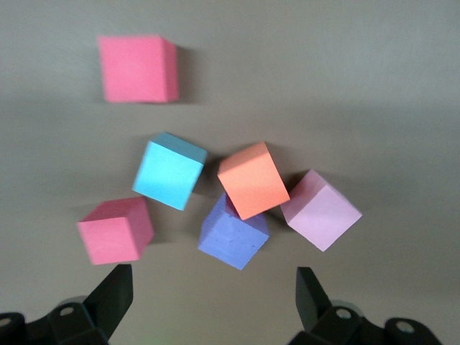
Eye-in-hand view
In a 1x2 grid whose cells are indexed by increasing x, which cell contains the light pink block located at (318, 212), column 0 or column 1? column 1
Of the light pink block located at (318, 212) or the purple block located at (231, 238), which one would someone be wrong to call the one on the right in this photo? the purple block
